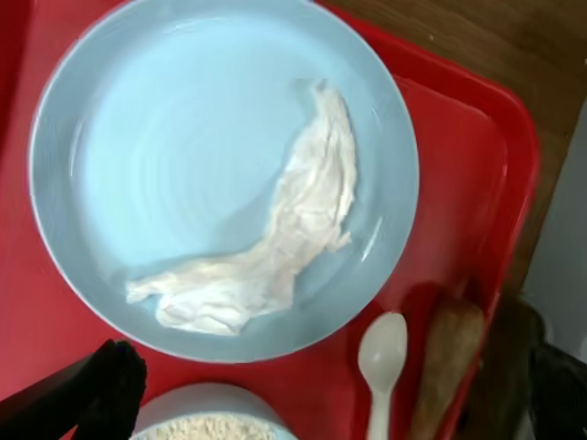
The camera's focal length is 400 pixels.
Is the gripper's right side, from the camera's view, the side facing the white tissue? no
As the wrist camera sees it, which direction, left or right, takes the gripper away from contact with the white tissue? right
